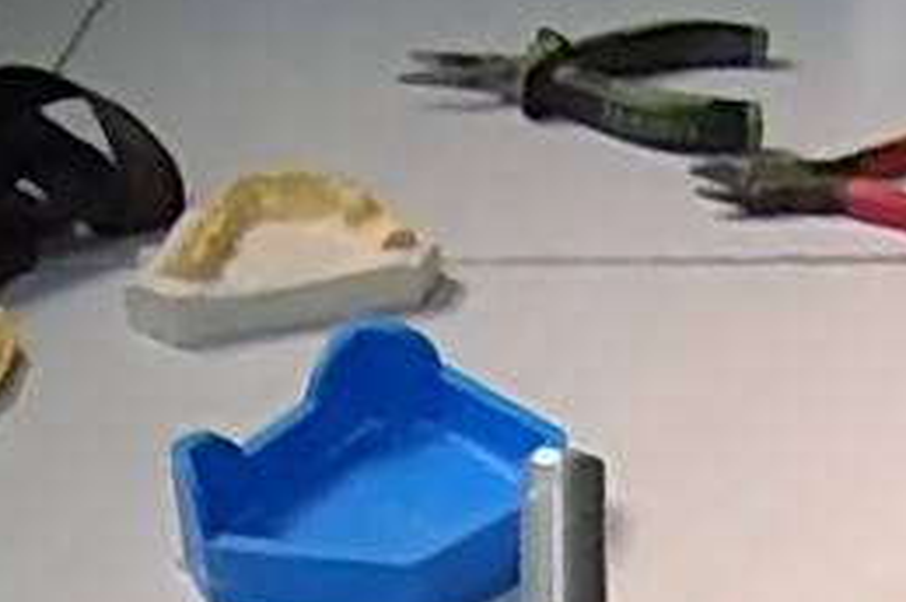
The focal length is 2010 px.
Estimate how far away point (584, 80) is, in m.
0.62
